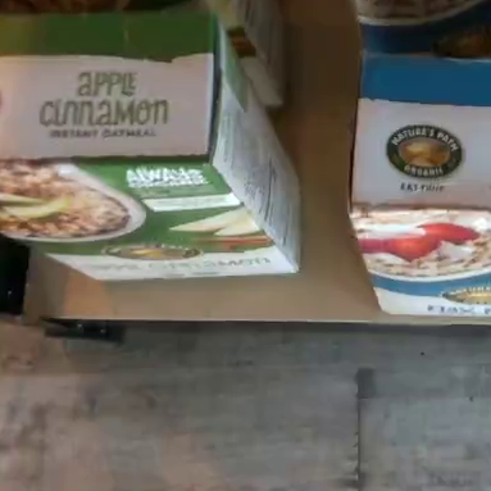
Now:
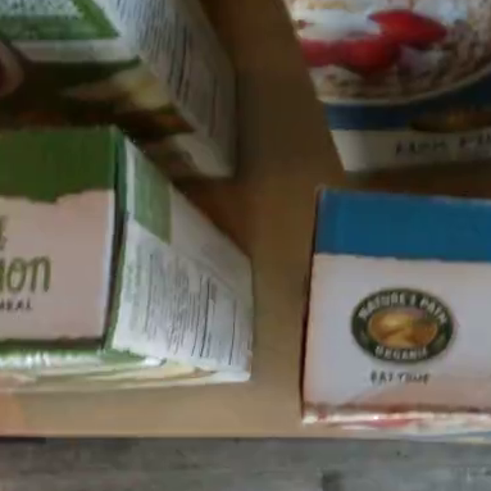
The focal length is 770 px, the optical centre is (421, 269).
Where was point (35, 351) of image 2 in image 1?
[158, 165]
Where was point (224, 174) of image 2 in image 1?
[279, 104]
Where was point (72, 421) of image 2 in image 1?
[151, 306]
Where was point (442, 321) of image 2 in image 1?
[454, 148]
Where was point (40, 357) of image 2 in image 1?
[160, 171]
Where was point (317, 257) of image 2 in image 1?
[361, 100]
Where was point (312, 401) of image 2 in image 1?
[358, 201]
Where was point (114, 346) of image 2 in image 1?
[214, 165]
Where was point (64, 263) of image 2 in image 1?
[178, 103]
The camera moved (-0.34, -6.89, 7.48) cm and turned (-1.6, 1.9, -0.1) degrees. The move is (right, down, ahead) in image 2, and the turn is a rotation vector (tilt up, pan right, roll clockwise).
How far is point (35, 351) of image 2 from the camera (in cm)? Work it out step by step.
Same point in image 1: (158, 165)
Lens distortion: small
With the camera's turn undone = (158, 165) rotated by (1.6, -1.9, 0.1) degrees = (128, 141)
Parallax in y = 141 − 351 = -210 px
Pixels from centre = 141 − 269 = -128 px
Depth = (focal length × move down − pixels from centre × move ahead) ÷ parallax = (770 × (-6.89) − (-128) × 7.48) ÷ (-210) = (-5305.3 − (-957.44)) ÷ (-210) = -4347.86 ÷ (-210) = 20.7 cm
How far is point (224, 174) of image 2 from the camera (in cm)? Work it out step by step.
Same point in image 1: (279, 104)
Lens distortion: small
With the camera's turn undone = (279, 104) rotated by (1.6, -1.9, 0.1) degrees = (252, 80)
Parallax in y = 80 − 174 = -94 px
Pixels from centre = 80 − 269 = -189 px
Depth = (focal length × move down − pixels from centre × move ahead) ÷ parallax = (770 × (-6.89) − (-189) × 7.48) ÷ (-94) = (-5305.3 − (-1413.72)) ÷ (-94) = -3891.58 ÷ (-94) = 41.4 cm
